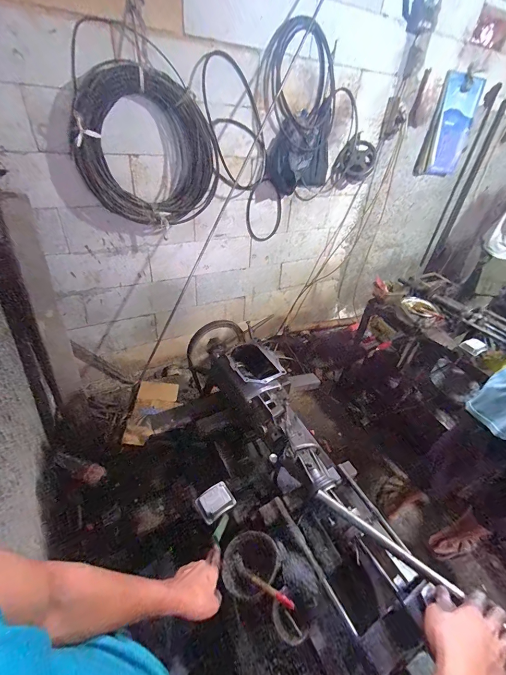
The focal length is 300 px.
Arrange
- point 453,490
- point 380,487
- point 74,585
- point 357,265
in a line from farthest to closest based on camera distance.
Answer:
point 357,265, point 380,487, point 453,490, point 74,585

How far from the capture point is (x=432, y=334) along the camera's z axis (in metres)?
1.369

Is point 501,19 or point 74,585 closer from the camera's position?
point 74,585

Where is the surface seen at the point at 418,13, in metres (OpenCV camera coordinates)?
(0.771, -1.511, 1.407)

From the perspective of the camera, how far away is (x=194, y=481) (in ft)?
4.176

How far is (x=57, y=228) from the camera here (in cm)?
130.7

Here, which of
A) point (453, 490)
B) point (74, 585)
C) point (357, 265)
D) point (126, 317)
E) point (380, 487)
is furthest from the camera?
point (357, 265)

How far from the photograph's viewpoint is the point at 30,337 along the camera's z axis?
1.528 metres

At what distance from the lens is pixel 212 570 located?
562 millimetres

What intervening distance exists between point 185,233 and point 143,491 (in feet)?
3.947

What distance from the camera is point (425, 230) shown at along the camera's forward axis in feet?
8.012

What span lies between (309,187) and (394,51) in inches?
28.14

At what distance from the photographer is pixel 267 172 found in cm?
154.0

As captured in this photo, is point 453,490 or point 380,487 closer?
point 453,490

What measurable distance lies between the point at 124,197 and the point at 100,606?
4.436 ft

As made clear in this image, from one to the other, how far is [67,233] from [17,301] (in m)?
0.419

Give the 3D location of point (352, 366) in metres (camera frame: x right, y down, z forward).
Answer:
(0.685, 0.200, 2.079)

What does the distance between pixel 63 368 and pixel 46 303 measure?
1.308 ft

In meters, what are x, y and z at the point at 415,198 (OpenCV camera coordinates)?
(1.159, -0.991, 2.149)

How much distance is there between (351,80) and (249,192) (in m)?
0.717

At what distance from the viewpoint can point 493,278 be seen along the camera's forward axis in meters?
2.005

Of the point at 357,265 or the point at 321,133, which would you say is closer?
the point at 321,133

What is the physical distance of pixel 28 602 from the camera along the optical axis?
0.904 ft
